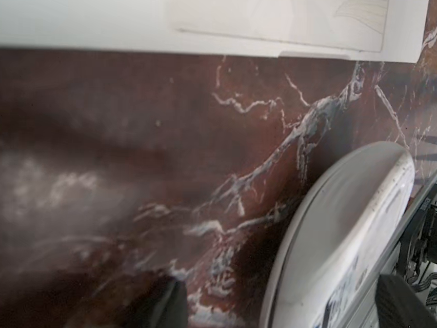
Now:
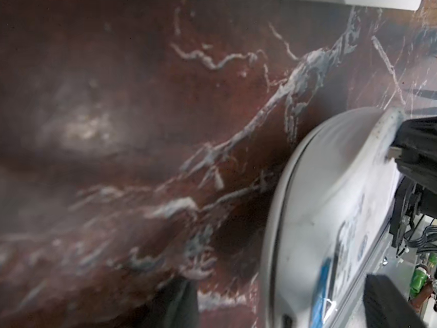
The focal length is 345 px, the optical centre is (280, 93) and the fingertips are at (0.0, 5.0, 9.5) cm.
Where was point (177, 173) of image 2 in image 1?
[210, 198]
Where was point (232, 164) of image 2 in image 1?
[252, 194]
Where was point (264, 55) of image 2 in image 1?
[282, 102]
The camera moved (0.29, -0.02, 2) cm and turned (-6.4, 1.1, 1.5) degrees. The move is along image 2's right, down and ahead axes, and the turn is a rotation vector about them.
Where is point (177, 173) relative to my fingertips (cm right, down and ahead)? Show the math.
Match in image 1: (210, 198)
Lens distortion: small
Corrected for the turn = (210, 198) rotated by (6.4, -1.1, -1.5) degrees = (207, 159)
Parallax in x = 207 - 177 = 30 px
Pixels from centre = 207 - 280 = -73 px
Depth = (focal length × move right - pixels from centre × move ahead) / parallax = (345 × 0.29 - (-73) × 2) / 30 = (100.05 - (-146)) / 30 = 246.05 / 30 = 8.2 cm
Right of the camera = (x - centre x) × depth / focal length = (177 - 280) × 8.2 / 345 = -2.4 cm
Down from the camera = (y - centre y) × depth / focal length = (173 - 93) × 8.2 / 345 = 1.9 cm
From the fingertips = (right, down, depth) - fingertips = (-2.4, 1.9, 8.2) - (0.0, 5.0, 9.5) = (-2.4, -3.1, -1.3) cm
Would the fingertips close on that exact spot? no
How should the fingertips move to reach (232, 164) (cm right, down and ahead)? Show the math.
Match in image 1: (252, 194)
Lens distortion: small
Corrected for the turn = (252, 194) rotated by (6.4, -1.1, -1.5) degrees = (248, 154)
Parallax in x = 248 - 232 = 16 px
Pixels from centre = 248 - 280 = -32 px
Depth = (focal length × move right - pixels from centre × move ahead) / parallax = (345 × 0.29 - (-32) × 2) / 16 = (100.05 - (-64)) / 16 = 164.05 / 16 = 10.3 cm
Right of the camera = (x - centre x) × depth / focal length = (232 - 280) × 10.3 / 345 = -1.4 cm
Down from the camera = (y - centre y) × depth / focal length = (164 - 93) × 10.3 / 345 = 2.1 cm
From the fingertips = (right, down, depth) - fingertips = (-1.4, 2.1, 10.3) - (0.0, 5.0, 9.5) = (-1.4, -2.9, 0.8) cm
Would the fingertips close on that exact spot? no
